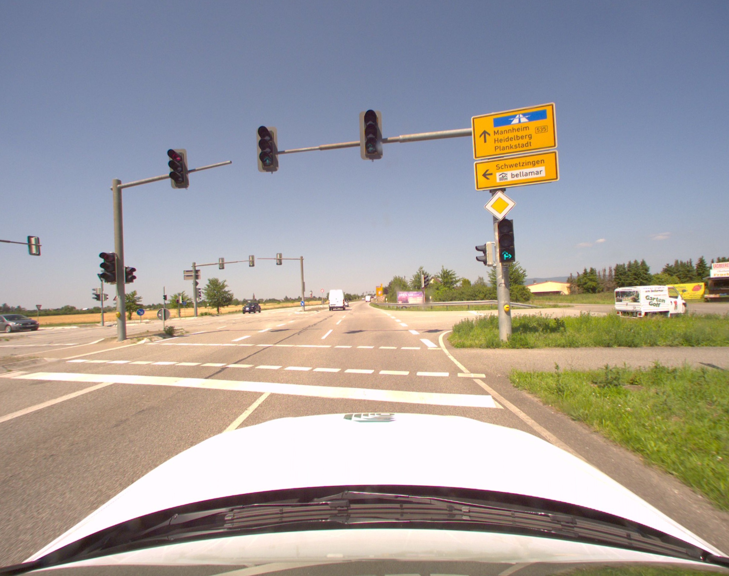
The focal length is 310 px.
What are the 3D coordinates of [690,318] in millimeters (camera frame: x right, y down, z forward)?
(12406, 1171, 11866)

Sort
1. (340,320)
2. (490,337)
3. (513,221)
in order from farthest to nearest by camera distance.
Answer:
(340,320) → (490,337) → (513,221)

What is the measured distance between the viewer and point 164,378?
20.0 ft

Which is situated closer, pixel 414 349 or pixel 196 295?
pixel 414 349

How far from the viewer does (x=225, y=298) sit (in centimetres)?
6576

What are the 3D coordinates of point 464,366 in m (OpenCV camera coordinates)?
(2.06, 1.60, 6.38)

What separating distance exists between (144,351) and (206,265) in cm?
3024

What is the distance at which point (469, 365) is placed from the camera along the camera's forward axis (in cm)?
643

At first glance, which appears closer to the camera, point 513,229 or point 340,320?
point 513,229

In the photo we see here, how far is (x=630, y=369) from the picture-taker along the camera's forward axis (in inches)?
200

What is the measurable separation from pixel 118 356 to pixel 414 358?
8511 mm

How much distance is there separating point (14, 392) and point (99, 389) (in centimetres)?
143

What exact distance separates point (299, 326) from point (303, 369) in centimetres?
1017

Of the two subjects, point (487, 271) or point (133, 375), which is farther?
point (487, 271)

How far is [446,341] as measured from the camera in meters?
9.79

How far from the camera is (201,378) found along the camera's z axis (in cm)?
592

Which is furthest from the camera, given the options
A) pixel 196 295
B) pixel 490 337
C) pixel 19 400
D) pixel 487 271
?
pixel 487 271

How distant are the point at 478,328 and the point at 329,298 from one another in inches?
1114

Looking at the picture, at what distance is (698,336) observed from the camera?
25.2ft

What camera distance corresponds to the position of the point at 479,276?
53982 millimetres

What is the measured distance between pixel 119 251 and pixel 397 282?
65322 millimetres

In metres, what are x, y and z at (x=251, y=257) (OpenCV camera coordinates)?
(-13.61, -3.62, 37.68)

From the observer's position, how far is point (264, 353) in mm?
8647
